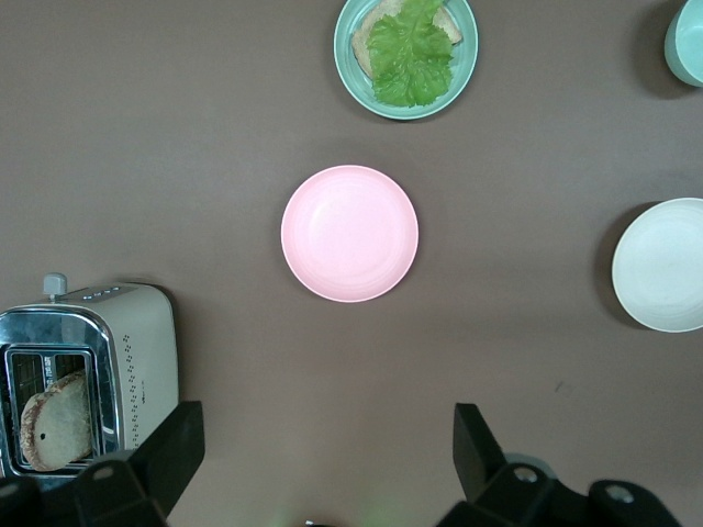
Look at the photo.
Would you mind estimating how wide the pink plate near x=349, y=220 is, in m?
Close to 0.201 meters.

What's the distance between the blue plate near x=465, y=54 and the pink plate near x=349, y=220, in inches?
Estimated: 11.2 inches.

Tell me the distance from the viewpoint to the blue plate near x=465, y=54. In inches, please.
Estimated at 23.4 inches.

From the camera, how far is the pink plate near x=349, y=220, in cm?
Close to 63.6 centimeters.

